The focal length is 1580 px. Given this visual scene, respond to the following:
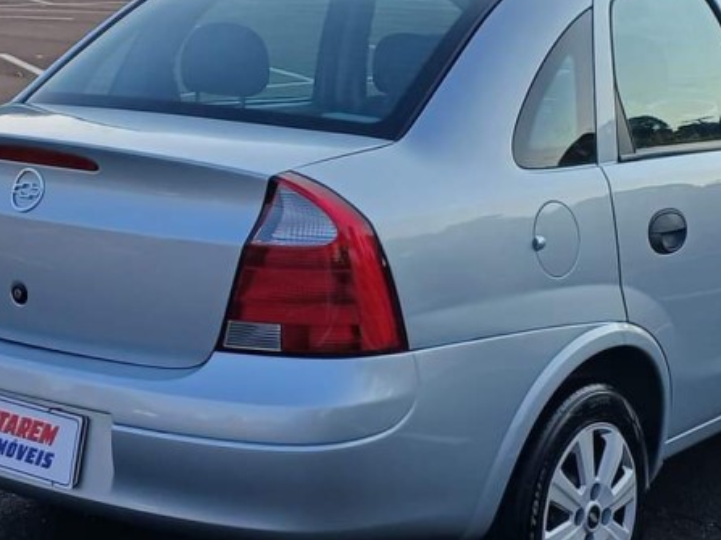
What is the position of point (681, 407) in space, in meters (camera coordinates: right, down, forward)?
(0.87, 0.37, 4.26)

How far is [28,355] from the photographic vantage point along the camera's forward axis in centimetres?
356

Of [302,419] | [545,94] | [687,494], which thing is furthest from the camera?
[687,494]

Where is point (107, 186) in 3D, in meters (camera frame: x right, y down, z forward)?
(-0.55, -0.18, 3.48)

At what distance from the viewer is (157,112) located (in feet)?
13.1

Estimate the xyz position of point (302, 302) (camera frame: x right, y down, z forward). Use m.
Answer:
(-0.12, 0.07, 3.27)

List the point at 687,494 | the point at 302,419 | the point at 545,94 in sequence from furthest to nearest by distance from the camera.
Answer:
the point at 687,494, the point at 545,94, the point at 302,419

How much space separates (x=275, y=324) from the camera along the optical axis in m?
3.28

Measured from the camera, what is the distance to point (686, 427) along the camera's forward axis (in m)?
4.33

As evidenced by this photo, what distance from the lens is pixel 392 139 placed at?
3.60 metres

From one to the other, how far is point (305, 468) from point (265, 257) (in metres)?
0.44

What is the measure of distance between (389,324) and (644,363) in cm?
104

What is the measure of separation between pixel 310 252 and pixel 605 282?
0.90 meters

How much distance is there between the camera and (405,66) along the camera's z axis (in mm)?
3875

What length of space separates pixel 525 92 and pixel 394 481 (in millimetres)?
1044

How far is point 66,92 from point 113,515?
137 cm

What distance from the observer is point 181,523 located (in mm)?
3345

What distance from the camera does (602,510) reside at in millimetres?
3880

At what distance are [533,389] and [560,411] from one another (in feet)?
0.48

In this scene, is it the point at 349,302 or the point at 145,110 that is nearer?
the point at 349,302

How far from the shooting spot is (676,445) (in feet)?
14.1

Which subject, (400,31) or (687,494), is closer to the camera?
(400,31)

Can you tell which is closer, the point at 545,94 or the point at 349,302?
the point at 349,302
